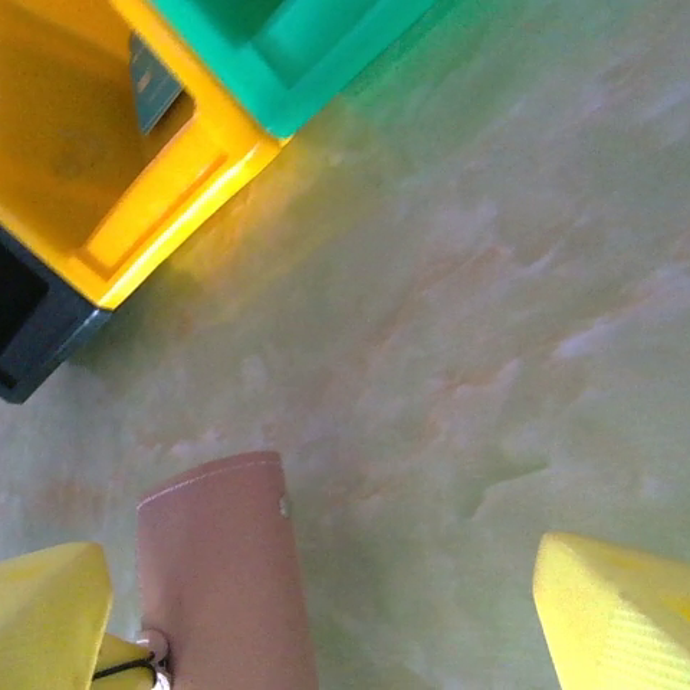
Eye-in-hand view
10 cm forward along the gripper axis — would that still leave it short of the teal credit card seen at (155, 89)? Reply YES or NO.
YES.

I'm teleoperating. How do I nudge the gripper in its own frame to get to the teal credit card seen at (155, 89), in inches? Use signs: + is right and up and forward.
(-3.2, 2.8, 9.6)

